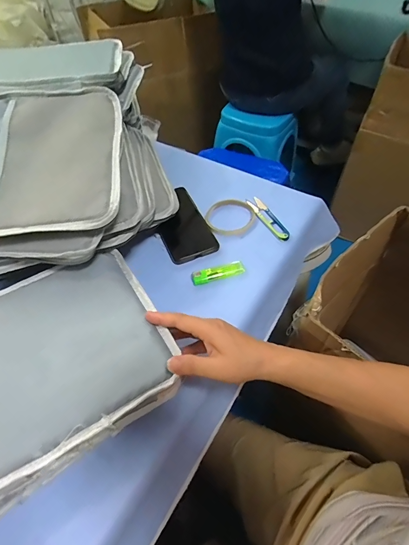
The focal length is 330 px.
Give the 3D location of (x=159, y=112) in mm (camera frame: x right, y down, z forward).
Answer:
(-233, -825, 1714)

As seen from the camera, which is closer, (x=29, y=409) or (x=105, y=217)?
(x=29, y=409)

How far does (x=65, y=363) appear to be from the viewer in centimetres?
36.2

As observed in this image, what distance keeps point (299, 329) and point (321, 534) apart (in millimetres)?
257

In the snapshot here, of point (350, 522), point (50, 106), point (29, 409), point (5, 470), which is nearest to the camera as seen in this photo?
point (5, 470)

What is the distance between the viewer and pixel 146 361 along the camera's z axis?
0.36m

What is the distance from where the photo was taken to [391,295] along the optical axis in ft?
2.79

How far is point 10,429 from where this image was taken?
322mm

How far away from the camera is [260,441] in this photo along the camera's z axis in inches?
21.54

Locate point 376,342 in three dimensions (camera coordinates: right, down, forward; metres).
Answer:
(0.504, 0.207, 0.979)

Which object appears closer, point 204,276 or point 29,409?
point 29,409

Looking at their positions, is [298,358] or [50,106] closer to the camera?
[298,358]

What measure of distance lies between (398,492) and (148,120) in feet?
3.84

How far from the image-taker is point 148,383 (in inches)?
13.64

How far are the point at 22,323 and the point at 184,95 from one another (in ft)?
5.23

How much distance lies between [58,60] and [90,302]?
0.42 metres

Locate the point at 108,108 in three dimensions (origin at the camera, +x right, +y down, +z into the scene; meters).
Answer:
(-0.133, -0.227, 0.461)

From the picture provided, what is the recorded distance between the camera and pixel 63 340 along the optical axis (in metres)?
0.38

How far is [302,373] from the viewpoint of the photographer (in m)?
0.34

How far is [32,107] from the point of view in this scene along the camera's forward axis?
0.45m

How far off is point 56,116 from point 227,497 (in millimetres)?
623

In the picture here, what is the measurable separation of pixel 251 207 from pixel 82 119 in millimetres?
304

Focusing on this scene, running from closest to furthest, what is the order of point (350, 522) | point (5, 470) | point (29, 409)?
point (5, 470), point (29, 409), point (350, 522)
